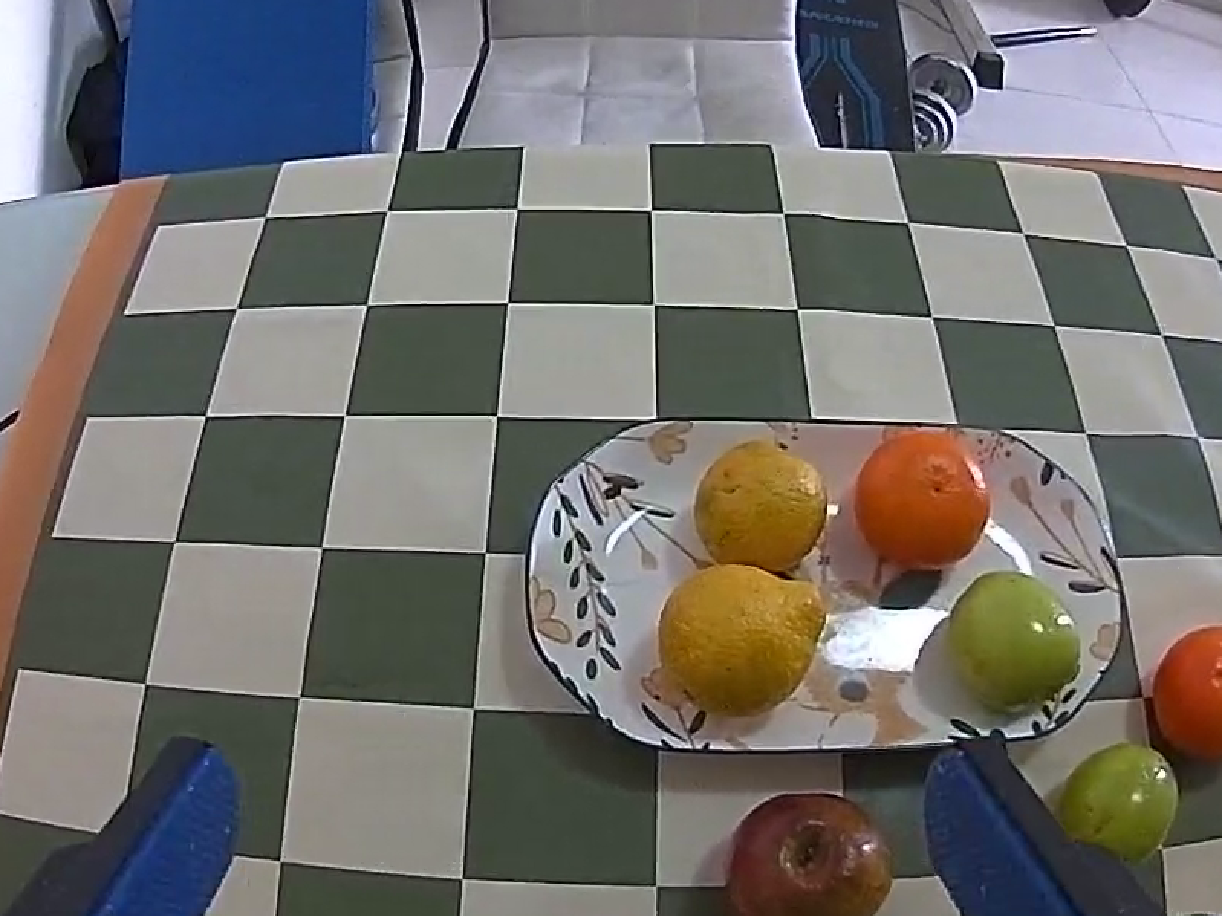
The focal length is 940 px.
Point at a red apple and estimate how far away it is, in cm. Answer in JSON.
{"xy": [809, 861], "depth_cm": 30.8}
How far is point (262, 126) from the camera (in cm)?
91.7
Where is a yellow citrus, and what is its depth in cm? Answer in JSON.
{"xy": [741, 633], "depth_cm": 33.7}
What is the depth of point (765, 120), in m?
1.016
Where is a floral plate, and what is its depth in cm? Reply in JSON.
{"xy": [614, 529], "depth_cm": 42.2}
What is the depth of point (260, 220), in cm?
54.2
